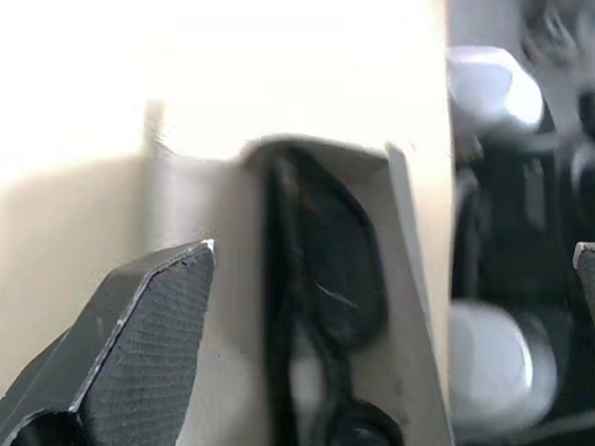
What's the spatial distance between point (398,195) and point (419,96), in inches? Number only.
3.2
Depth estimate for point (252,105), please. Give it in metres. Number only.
0.186
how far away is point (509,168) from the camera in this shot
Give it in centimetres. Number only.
39.3
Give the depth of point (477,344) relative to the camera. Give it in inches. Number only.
13.8
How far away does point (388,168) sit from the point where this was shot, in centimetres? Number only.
16.2
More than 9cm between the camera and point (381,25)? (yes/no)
yes
